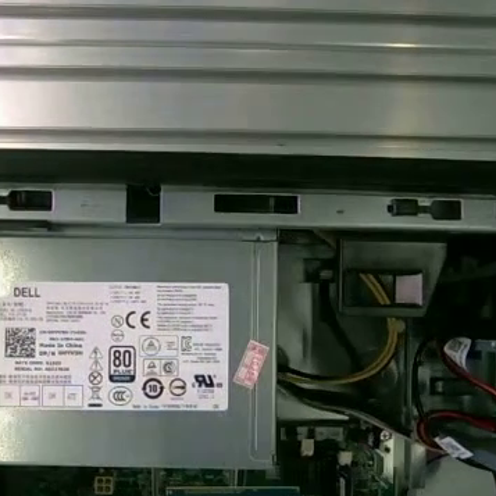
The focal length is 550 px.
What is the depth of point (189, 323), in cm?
18.4
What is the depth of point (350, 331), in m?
0.34
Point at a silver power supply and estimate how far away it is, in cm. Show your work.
Position in the image: (65, 349)
Edge pixels: (74, 465), (76, 234)
Size in the image = √((76 - 74)² + (465 - 234)²) = 231 px
Actual size ≈ 7.7 cm
Distance from the camera = focal length × actual size / size in the image = 550 × 7.7 / 231 = 18.3 cm
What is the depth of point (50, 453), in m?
0.18
